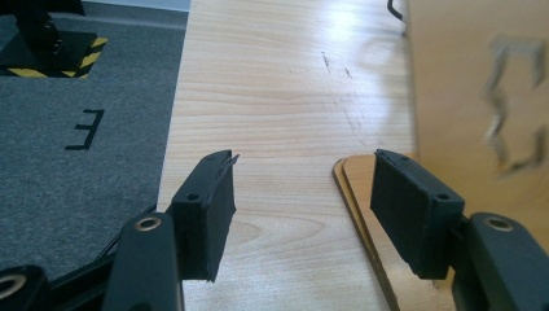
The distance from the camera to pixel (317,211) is 179 millimeters.
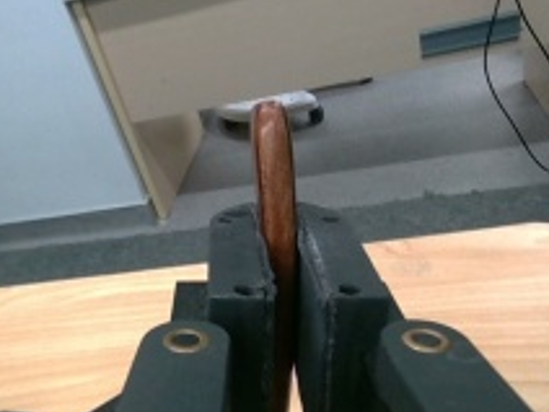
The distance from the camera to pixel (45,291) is 440 millimeters.
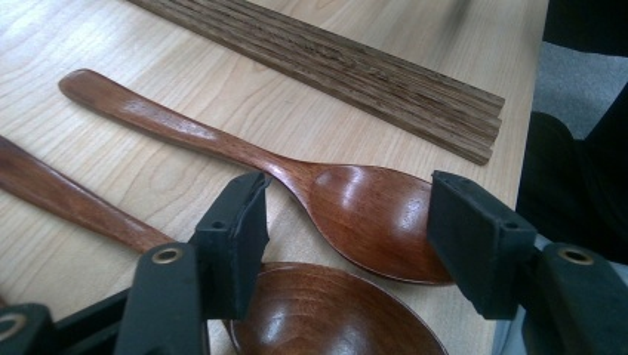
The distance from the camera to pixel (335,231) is 97 millimeters.
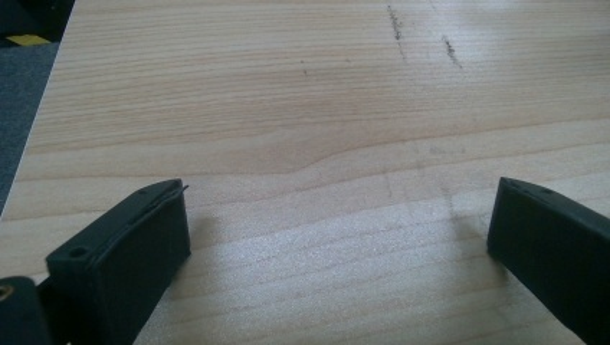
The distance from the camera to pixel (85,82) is 134 millimeters.
